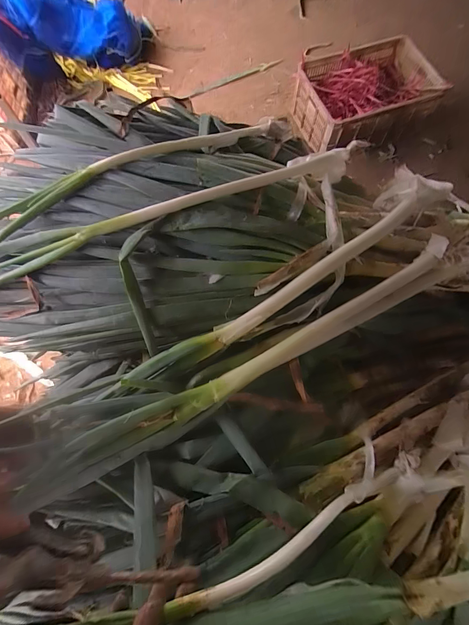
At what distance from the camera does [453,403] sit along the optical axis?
512 millimetres

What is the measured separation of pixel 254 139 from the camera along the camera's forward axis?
0.580 meters

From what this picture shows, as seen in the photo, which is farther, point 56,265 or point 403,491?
point 56,265

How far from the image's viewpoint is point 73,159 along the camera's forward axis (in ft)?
1.719

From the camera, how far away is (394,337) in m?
0.542

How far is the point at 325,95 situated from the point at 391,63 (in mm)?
381

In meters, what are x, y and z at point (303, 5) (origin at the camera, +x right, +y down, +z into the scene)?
(0.395, -1.765, 1.765)

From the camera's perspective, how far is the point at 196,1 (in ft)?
5.624

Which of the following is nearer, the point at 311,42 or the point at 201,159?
the point at 201,159

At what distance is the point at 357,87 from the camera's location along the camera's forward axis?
4.409 feet

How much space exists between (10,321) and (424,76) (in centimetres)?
190.8

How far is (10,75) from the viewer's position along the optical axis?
138.4cm

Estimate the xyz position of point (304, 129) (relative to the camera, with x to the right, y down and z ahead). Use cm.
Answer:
(33.3, -87.3, 146.5)

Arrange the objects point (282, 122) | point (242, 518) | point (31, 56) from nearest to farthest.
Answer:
1. point (242, 518)
2. point (282, 122)
3. point (31, 56)

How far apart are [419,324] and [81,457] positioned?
23.47 inches

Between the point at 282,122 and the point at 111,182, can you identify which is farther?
the point at 282,122

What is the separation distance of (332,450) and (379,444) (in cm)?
7.1

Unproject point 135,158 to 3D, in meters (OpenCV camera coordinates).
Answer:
(-0.161, -0.251, 0.502)

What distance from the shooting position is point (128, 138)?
55.3cm

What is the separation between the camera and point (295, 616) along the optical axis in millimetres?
288

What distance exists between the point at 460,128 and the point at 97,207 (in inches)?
67.84

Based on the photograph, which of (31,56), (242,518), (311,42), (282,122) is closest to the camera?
(242,518)

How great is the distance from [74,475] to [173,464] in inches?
5.65
